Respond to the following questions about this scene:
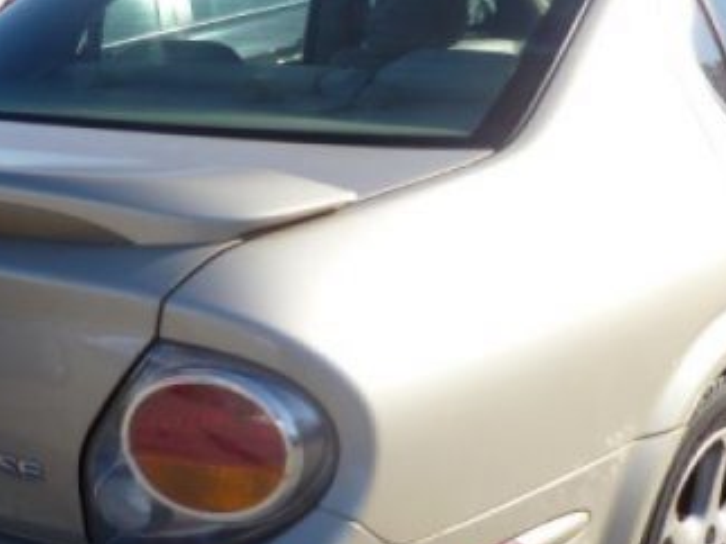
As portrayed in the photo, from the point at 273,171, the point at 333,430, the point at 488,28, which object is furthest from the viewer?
the point at 488,28

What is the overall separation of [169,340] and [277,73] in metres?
0.97

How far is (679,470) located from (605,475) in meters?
0.24

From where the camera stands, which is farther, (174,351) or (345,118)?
(345,118)

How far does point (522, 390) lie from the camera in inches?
81.9

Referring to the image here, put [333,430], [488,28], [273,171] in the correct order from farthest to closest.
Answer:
[488,28]
[273,171]
[333,430]

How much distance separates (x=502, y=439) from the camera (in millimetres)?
2049

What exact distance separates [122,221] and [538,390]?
621mm

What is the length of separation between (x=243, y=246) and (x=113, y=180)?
0.77ft

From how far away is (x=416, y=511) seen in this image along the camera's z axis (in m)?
1.92

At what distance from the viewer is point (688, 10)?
9.00 feet

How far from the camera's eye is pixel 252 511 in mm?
1885

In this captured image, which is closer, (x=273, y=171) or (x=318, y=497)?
(x=318, y=497)

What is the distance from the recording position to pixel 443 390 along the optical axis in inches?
77.4

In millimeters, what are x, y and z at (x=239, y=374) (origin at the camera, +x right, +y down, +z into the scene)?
(-156, 129, 1882)

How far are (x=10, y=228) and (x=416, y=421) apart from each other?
624 mm

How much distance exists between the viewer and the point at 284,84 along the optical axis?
8.91ft

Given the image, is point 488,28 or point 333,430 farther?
point 488,28

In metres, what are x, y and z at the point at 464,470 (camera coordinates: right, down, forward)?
(0.13, 0.26, 1.99)

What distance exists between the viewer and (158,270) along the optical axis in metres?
1.95

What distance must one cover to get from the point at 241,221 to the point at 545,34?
82 centimetres

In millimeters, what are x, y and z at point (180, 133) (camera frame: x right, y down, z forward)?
(-313, -237, 2579)

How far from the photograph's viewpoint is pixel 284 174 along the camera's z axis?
7.26 feet
